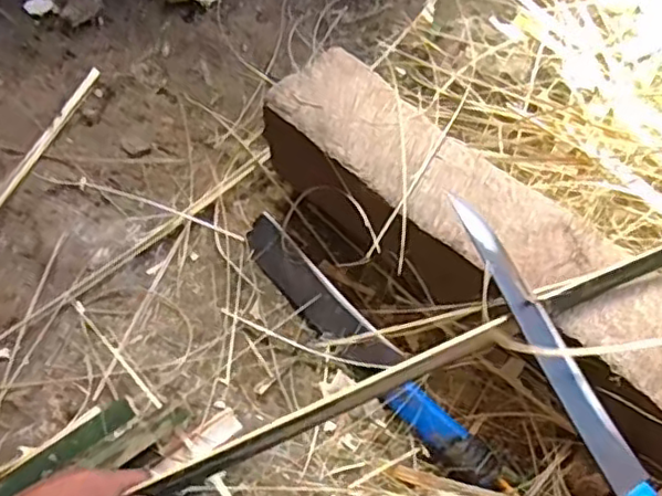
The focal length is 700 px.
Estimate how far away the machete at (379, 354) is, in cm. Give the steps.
Opposite edges: (251, 228), (497, 489)
True size ≈ 35.9 cm
Size in the image = √((497 − 251)² + (489 − 228)²) = 359 px
Depth = focal length × true size / size in the image = 700 × 35.9 / 359 = 70.0 cm
